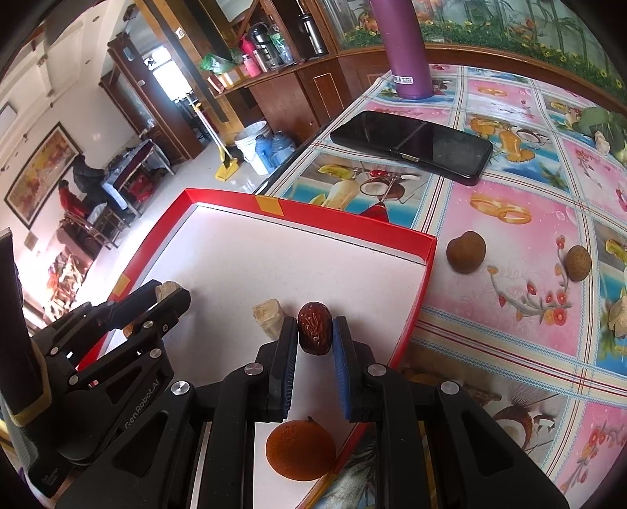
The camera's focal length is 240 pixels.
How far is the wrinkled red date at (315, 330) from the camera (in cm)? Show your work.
True size: about 2.9 cm
Edge pixels: (315, 301), (315, 355)
Apparent size = 355 - 301 = 54 px
Distance from the camera = focal length * true size / apparent size = 240 * 2.9 / 54 = 12.9 cm
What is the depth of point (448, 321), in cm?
11.9
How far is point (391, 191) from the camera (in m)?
0.19
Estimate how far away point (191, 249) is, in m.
0.22
